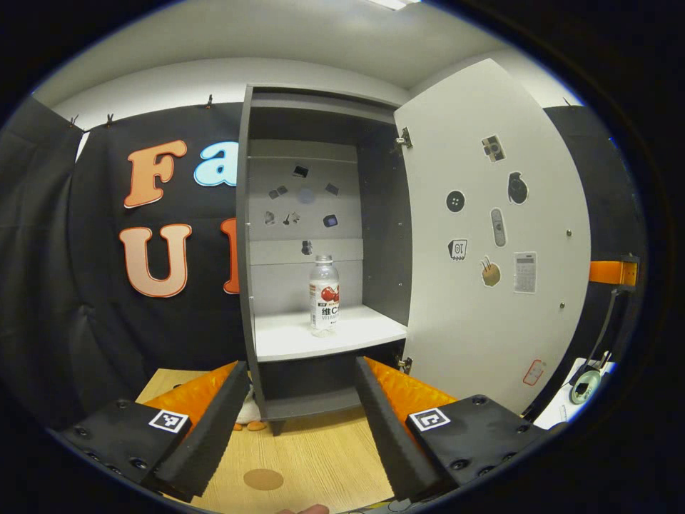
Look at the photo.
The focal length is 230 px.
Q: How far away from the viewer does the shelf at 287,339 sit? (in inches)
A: 19.5in
